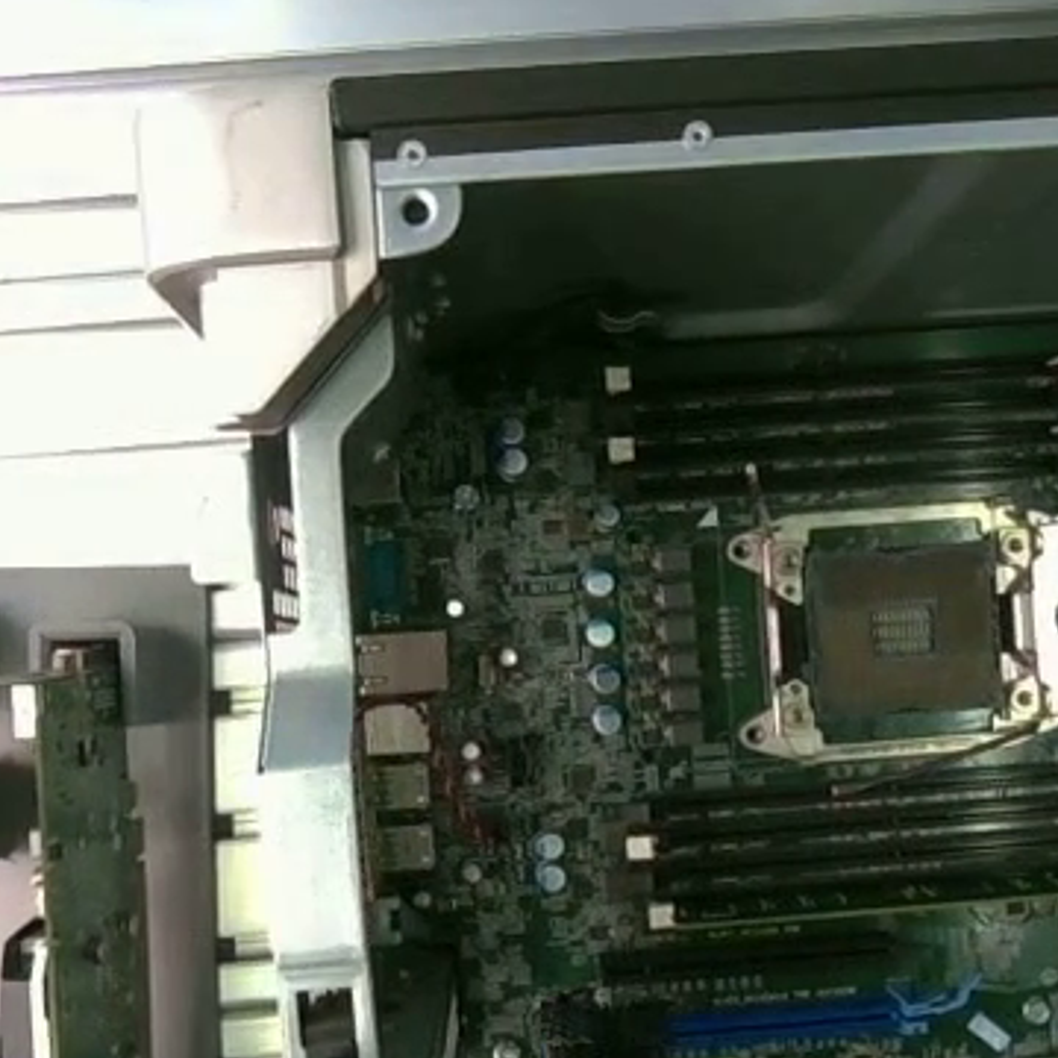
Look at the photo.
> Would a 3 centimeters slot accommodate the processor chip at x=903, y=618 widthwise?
No
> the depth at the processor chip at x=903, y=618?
35.0 centimeters
